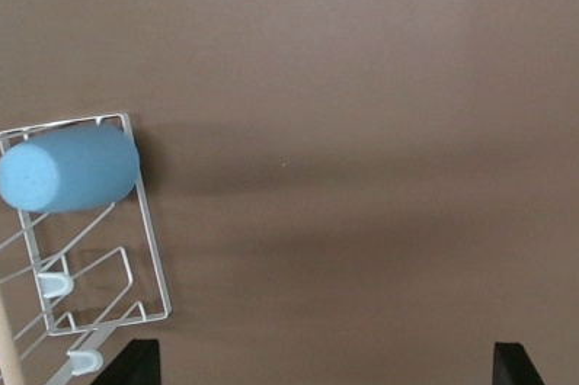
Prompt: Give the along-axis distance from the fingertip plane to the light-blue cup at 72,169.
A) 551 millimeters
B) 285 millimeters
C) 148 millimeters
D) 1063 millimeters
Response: B) 285 millimeters

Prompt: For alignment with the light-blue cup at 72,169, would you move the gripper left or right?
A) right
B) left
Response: B) left

